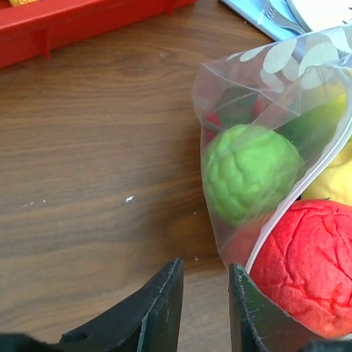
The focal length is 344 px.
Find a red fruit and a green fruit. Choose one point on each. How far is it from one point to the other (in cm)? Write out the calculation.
Red fruit: at (319, 264), depth ≈ 14.8 cm
Green fruit: at (249, 171), depth ≈ 22.3 cm
Gap in the image plane ≈ 5.5 cm
Depth gap = 22.3 - 14.8 = 7.5 cm
Distance = sqrt(gap in the image plane^2 + depth gap^2) = sqrt(5.5^2 + 7.5^2) = 9.3 cm
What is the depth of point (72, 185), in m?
0.308
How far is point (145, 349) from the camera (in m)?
0.076
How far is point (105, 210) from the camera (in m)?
0.317
